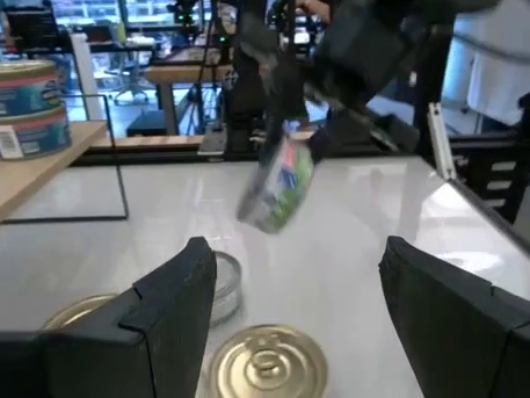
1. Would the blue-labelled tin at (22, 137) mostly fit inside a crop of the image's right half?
no
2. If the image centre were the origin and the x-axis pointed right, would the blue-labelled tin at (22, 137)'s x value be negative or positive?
negative
